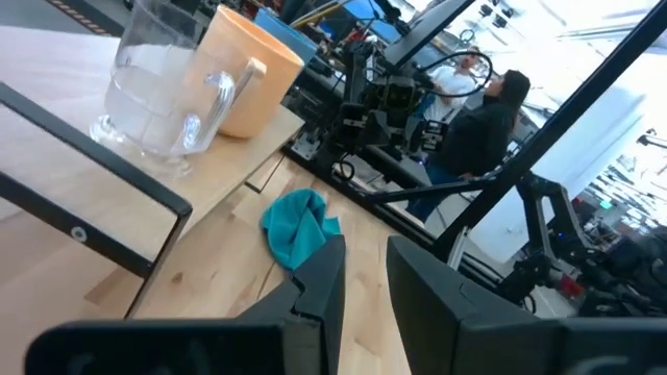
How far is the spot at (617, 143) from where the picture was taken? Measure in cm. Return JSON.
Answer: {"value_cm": 359.8}
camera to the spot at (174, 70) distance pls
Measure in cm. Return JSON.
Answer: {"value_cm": 19.4}
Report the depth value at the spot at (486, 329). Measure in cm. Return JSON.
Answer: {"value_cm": 5.0}
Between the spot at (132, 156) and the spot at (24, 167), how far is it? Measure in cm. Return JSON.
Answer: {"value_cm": 5.6}
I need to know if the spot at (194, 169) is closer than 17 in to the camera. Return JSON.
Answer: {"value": true}
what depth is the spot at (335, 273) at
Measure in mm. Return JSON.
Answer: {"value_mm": 77}
